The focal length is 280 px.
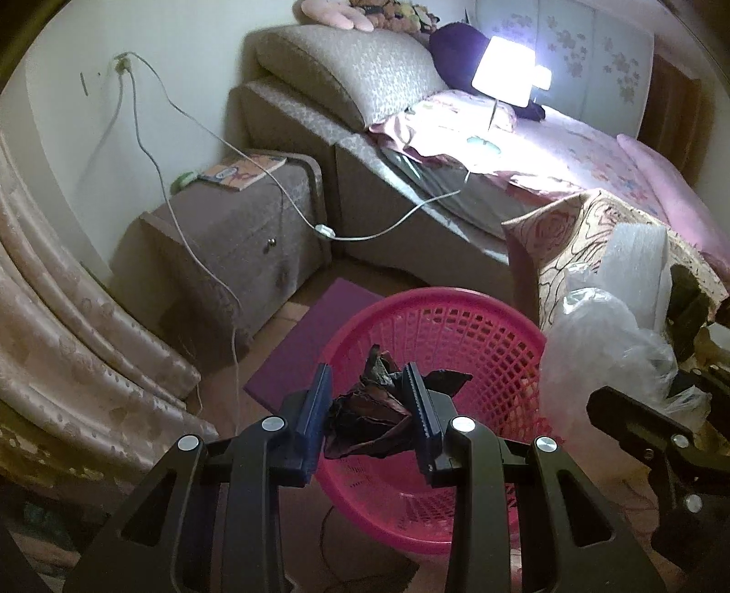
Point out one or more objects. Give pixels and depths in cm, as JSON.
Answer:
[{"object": "brown bedside cabinet", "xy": [228, 247], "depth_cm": 60.4}, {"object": "dark crumpled wrapper", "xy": [374, 411], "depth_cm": 10.2}, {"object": "bag", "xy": [602, 347], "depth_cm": 8.2}, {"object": "bed", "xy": [570, 160], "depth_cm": 70.0}, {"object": "purple mat", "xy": [310, 338], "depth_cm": 42.0}, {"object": "pink plastic basket", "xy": [479, 329], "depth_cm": 24.4}]

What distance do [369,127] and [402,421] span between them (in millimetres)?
836

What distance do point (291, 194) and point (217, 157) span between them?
36.7 cm

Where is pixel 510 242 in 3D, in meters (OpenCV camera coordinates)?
(0.242, -0.102, 0.417)

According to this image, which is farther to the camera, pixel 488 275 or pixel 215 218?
pixel 488 275

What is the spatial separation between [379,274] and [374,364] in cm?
86.1

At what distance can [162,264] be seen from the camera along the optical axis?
747 mm

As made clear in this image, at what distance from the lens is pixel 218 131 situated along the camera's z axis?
0.711 m

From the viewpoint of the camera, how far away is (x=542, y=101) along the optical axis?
83.35 inches

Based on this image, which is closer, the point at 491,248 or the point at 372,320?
the point at 372,320

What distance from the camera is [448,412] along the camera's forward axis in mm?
87

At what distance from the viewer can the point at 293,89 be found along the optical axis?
0.687 m

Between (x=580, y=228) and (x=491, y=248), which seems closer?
(x=580, y=228)

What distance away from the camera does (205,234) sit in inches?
21.34

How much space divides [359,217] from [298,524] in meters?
0.880

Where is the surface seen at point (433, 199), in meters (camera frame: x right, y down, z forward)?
(0.183, -0.279, 0.704)

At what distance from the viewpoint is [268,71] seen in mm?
697

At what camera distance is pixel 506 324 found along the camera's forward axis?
22.6cm
